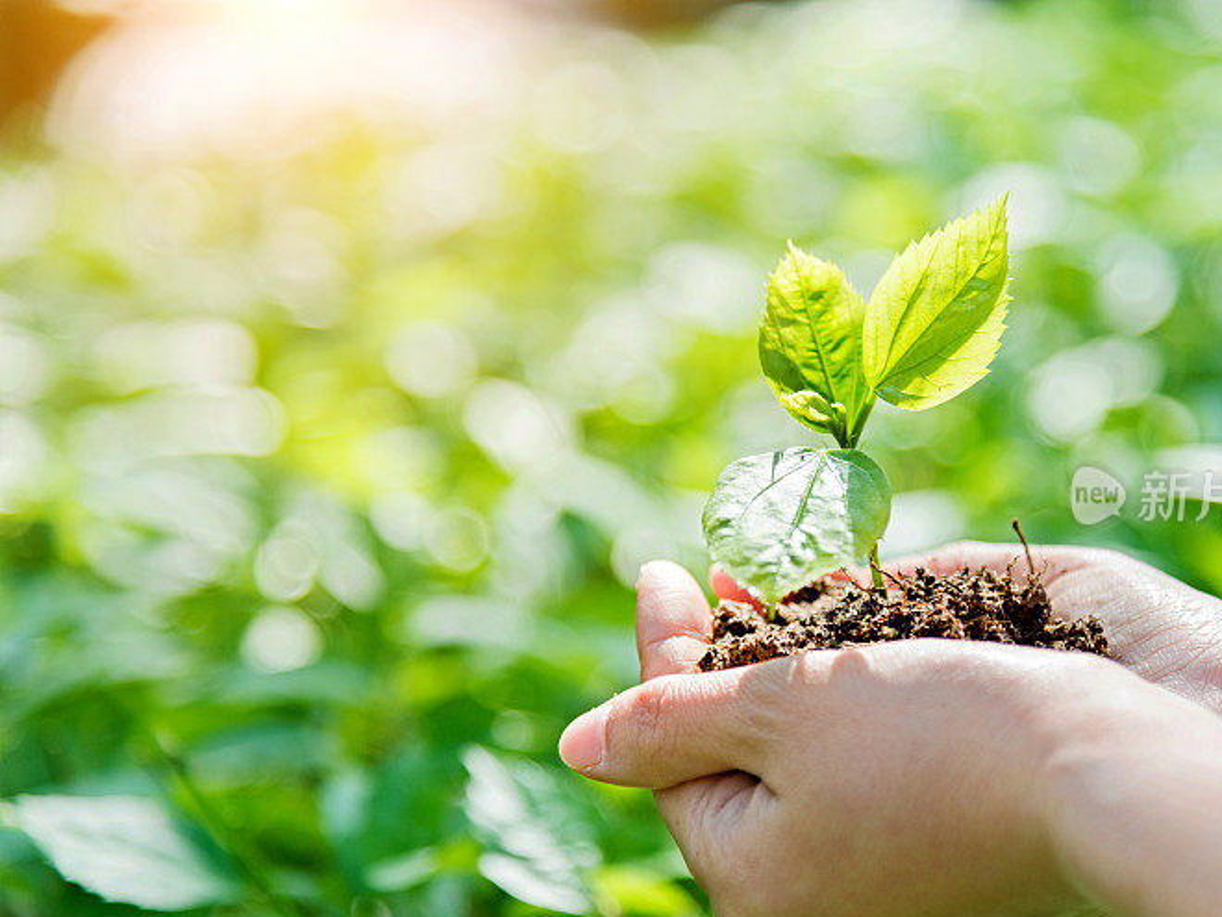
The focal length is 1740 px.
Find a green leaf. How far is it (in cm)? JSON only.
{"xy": [123, 851], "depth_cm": 55.6}
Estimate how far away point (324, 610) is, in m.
0.729
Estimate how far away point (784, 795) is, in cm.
44.6
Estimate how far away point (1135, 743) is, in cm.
39.7
